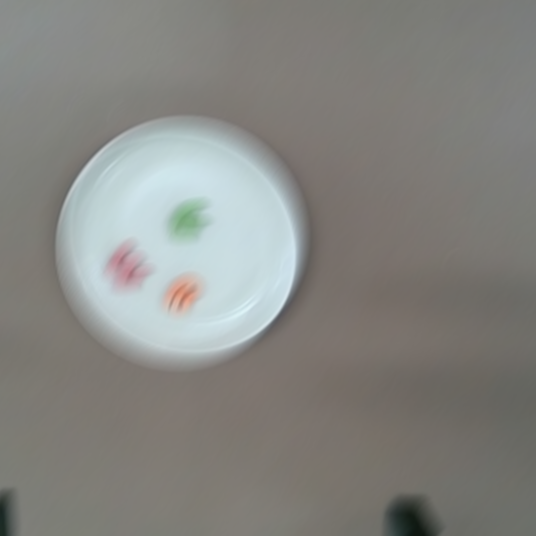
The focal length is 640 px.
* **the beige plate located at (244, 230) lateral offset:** Right: 1 centimetre.
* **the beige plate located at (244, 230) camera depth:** 54 centimetres.
